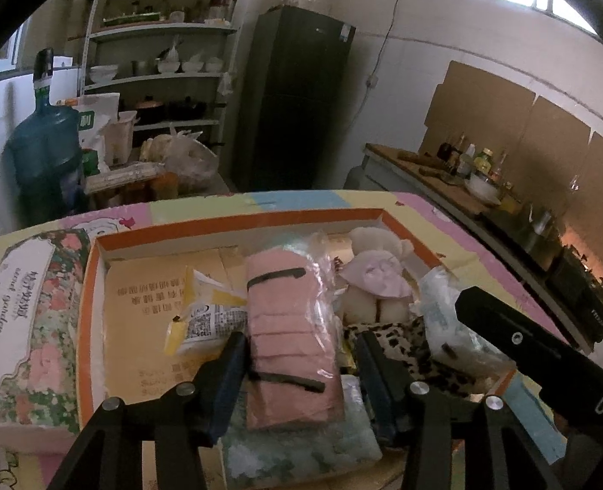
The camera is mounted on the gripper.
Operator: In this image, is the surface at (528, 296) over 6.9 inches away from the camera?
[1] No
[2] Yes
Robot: 2
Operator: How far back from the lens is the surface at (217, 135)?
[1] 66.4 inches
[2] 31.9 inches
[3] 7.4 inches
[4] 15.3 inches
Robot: 1
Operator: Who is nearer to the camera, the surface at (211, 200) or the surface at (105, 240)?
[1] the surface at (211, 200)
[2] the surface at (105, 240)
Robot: 2
